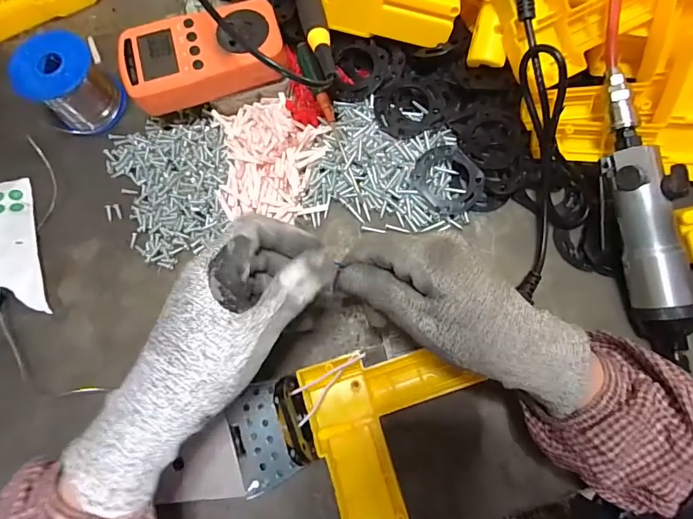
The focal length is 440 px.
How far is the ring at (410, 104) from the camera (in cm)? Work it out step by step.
Opposite edges: (373, 105), (446, 105)
True size ≈ 6.4 cm
Size in pixels = 446 - 373 = 73 px
Distance from the camera = focal length · true size / size in pixels = 440 · 6.4 / 73 = 38.6 cm
